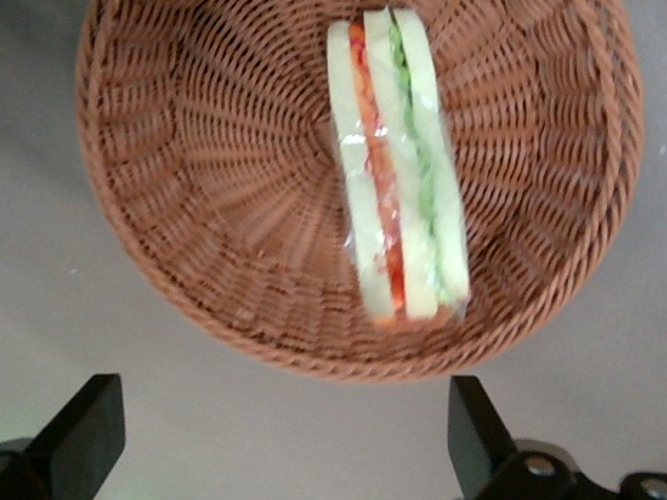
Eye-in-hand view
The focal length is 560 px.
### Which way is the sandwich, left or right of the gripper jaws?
right

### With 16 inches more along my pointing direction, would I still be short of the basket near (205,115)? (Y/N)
N

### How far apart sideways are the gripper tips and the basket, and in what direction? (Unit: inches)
left: 2.5 inches

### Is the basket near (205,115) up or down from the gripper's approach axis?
up

